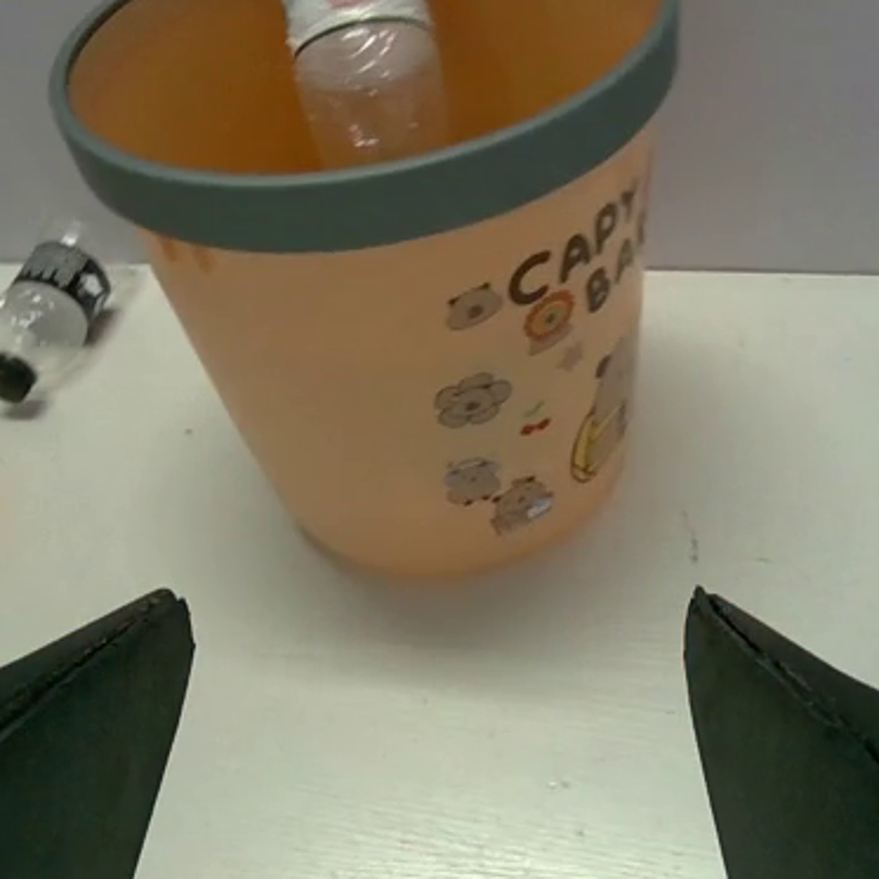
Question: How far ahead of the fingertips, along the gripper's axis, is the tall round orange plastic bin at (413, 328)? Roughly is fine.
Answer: To be level with the tall round orange plastic bin, the gripper must still advance 18 cm.

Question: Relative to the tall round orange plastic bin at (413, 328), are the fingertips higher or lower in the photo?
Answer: In the photo, the fingertips appear lower than the tall round orange plastic bin at (413, 328).

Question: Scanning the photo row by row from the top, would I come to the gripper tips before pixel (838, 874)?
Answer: Yes.

